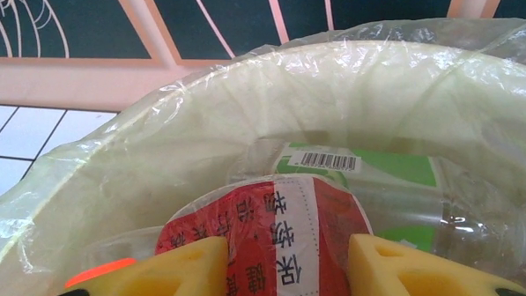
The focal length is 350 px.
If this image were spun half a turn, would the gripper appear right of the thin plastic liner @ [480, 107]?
yes
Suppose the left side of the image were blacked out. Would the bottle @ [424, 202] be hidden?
no
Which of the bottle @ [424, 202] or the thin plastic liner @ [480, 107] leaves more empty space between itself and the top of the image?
the bottle
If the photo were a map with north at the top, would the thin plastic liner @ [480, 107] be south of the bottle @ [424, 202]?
no
